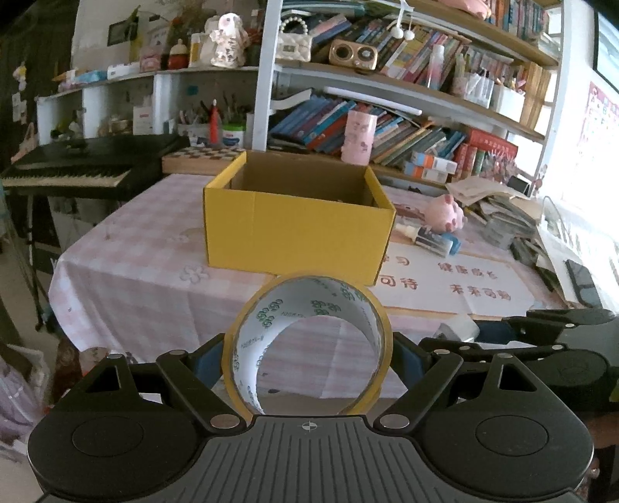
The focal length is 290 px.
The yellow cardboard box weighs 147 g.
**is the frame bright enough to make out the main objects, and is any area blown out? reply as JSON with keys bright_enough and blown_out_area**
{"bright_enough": true, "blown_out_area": "right side"}

**The spot at column 120, row 142 is how far from the camera in millimetres?**
Roughly 803 millimeters

**The spot at column 177, row 395 is how far from the camera in millimetres?**
Roughly 69 millimeters

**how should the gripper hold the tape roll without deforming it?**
Squeeze it gently across its outer edges, with just enough force to stop it slipping.

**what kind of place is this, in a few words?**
cluttered room with bookshelves

**What is the depth value of the tape roll @ column 308, row 344 in millimetres?**
Roughly 374 millimeters

**In this photo, does the checked tablecloth @ column 147, row 248 lie less than 200 millimeters from the point the shot was taken from?**
No

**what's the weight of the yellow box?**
147 g

